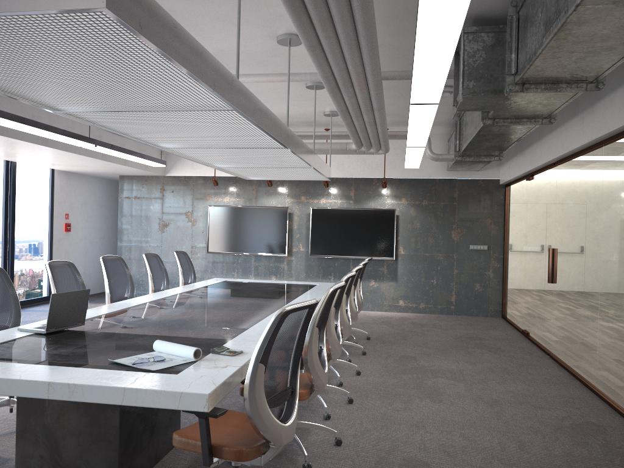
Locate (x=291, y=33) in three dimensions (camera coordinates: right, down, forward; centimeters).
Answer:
(-19, -188, 506)

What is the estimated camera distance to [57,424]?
9.84 ft

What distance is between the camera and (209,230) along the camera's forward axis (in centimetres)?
1065

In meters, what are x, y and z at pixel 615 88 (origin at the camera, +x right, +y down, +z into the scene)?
(2.61, -1.25, 4.65)

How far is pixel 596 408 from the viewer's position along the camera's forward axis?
4774 millimetres

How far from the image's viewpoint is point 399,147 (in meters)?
10.2

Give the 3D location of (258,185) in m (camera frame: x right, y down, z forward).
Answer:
(-1.05, -0.95, 10.63)

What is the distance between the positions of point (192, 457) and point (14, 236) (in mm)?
7420

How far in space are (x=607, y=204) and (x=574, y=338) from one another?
1661 millimetres

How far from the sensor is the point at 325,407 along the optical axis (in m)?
4.34

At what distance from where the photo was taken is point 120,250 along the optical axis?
36.4ft

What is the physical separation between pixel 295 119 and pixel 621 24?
642 cm

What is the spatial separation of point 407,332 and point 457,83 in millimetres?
4254

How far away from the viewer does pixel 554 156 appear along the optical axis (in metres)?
6.42

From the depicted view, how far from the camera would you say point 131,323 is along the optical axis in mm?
4201

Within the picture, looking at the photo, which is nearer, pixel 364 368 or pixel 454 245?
pixel 364 368

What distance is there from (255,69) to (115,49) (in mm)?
3925

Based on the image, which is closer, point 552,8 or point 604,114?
point 552,8

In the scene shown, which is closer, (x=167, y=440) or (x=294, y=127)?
(x=167, y=440)

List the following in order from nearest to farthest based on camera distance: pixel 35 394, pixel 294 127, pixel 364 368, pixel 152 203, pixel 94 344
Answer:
pixel 35 394 < pixel 94 344 < pixel 364 368 < pixel 294 127 < pixel 152 203

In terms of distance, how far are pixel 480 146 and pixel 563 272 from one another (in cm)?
194

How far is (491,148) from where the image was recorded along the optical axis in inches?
289

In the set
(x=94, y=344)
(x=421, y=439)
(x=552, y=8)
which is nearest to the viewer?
(x=552, y=8)
